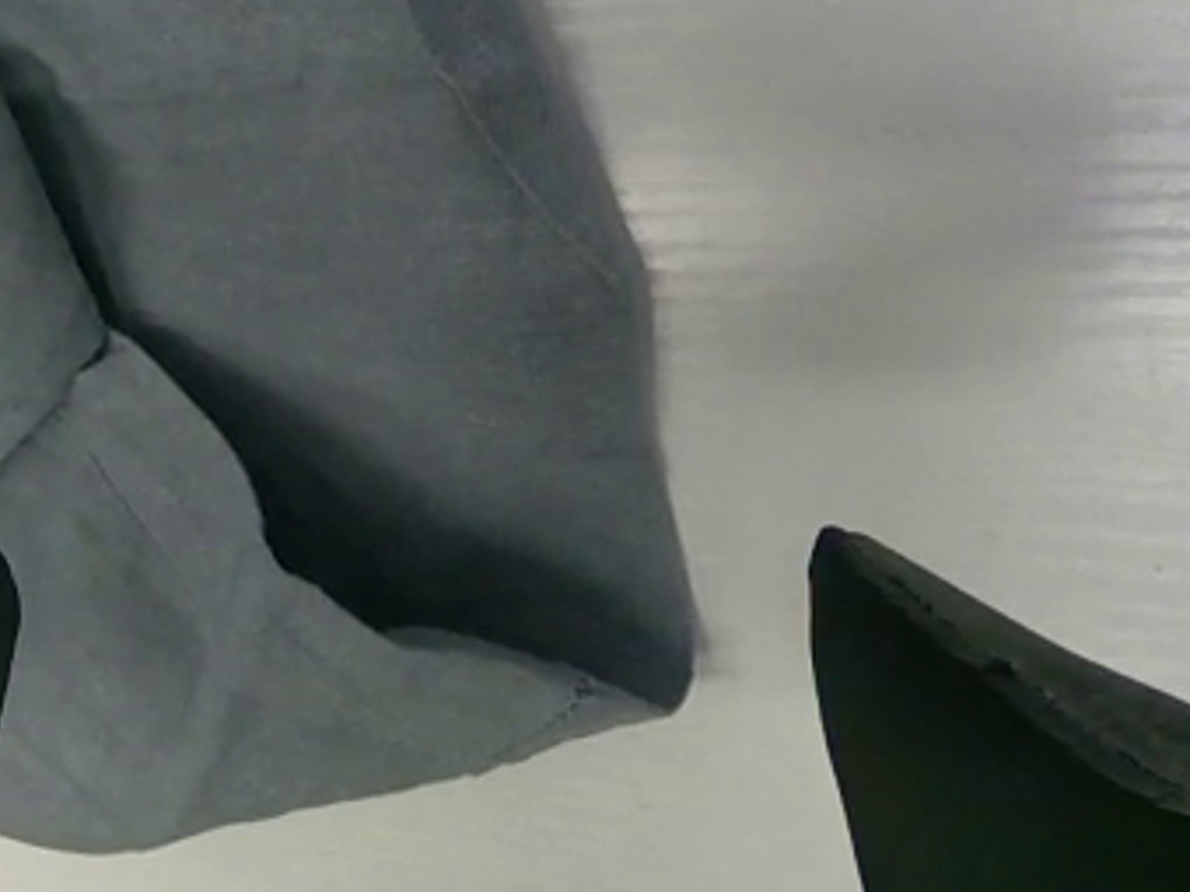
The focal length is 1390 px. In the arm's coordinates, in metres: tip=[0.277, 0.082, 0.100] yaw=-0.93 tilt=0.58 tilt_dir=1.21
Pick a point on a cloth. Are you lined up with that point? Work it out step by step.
Cloth: pixel (134, 222)
Where the gripper would land: (582, 340)
Error right in the image ≈ -0.074 m
Error up in the image ≈ 0.014 m
Image right, in the arm's axes = (cos(yaw), sin(yaw)) = (cos(-0.93), sin(-0.93)) = (0.598, -0.802)
Image up, in the arm's axes = (-sin(yaw), cos(yaw)) = (0.802, 0.598)
Move = error right × image right + error up × image up = -0.074 × (0.598, -0.802) + 0.014 × (0.802, 0.598) = (-0.033, 0.068) m
New position = tip + move = (0.277, 0.082) + (-0.033, 0.068) = (0.244, 0.150) m
Length of the move = √((-0.033)² + 0.068²) = 0.076 m
Lined up (within 0.02 m)? 0.076 ≥ 0.02, so no
